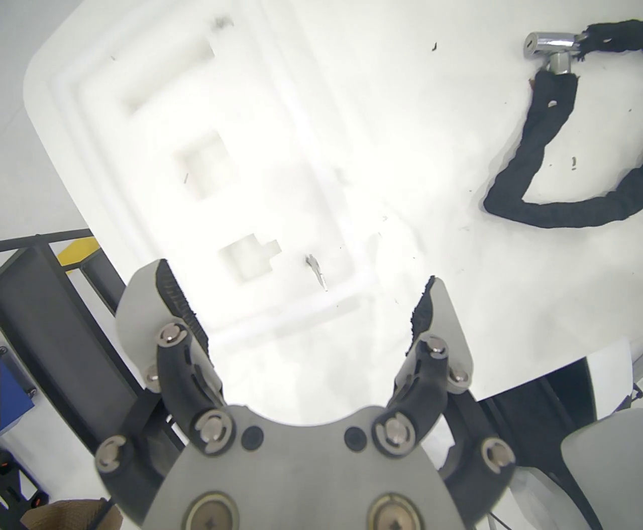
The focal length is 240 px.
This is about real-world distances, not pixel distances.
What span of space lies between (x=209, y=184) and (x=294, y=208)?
80mm

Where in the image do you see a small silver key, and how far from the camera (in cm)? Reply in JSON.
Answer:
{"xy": [316, 269], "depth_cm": 21.6}

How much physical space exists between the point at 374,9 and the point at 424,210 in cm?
18.1

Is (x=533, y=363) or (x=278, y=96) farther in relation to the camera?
(x=533, y=363)

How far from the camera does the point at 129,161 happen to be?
0.210m

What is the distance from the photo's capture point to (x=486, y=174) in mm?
214

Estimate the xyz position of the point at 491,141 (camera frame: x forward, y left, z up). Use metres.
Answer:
(0.206, -0.166, 0.116)

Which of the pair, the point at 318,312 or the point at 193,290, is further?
the point at 318,312

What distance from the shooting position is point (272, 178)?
0.201 meters

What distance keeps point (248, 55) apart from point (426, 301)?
0.213 meters

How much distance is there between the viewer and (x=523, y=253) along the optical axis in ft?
0.743

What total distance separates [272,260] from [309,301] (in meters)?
0.052

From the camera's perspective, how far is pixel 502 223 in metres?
0.222

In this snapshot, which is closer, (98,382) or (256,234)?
(256,234)

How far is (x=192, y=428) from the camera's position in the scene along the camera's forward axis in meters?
0.061

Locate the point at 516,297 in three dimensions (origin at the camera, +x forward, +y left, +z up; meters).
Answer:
(0.237, -0.215, -0.029)

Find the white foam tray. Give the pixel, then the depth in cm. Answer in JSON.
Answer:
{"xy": [165, 101], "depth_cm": 19.8}

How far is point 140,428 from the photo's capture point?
72mm

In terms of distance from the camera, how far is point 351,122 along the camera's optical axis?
0.216 m
